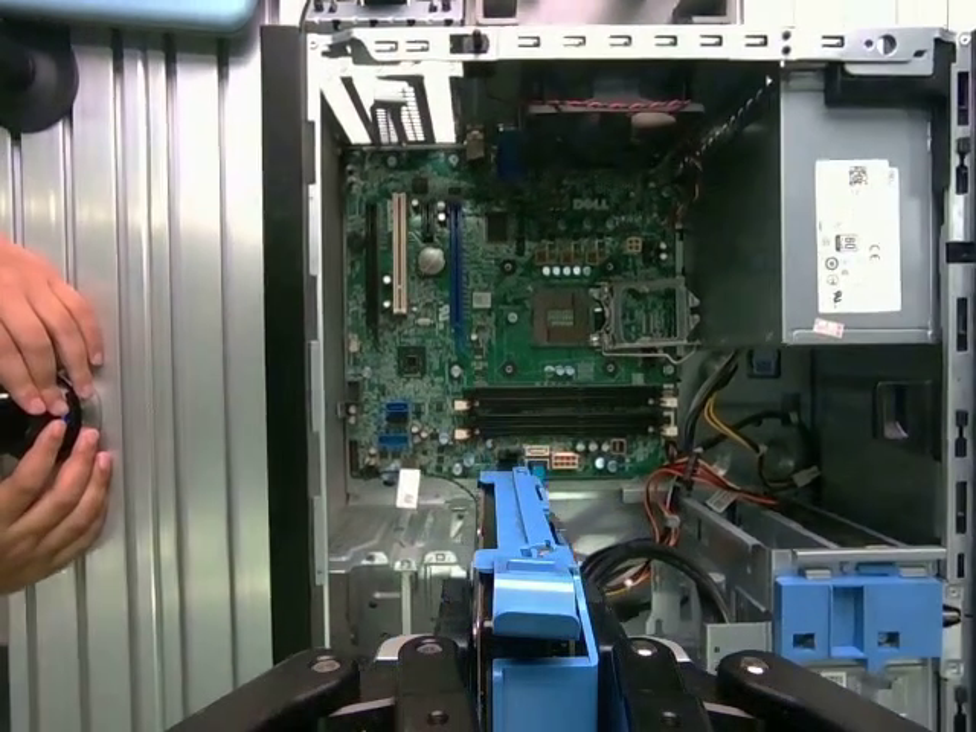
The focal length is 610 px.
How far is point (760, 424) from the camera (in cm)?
45.7
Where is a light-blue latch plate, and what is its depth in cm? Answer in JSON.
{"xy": [854, 609], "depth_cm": 30.2}
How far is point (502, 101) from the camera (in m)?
0.33
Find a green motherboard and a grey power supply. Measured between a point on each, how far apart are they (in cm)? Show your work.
Green motherboard: pixel (519, 305), depth ≈ 44.5 cm
Grey power supply: pixel (854, 214), depth ≈ 30.5 cm
Difference across the image ≈ 16.8 cm
Depth difference = 44.5 - 30.5 = 14.0 cm
Straight-line distance = √(difference across the image² + depth difference²) = √(16.8² + 14.0²) = 21.9 cm
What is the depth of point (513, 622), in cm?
11.6
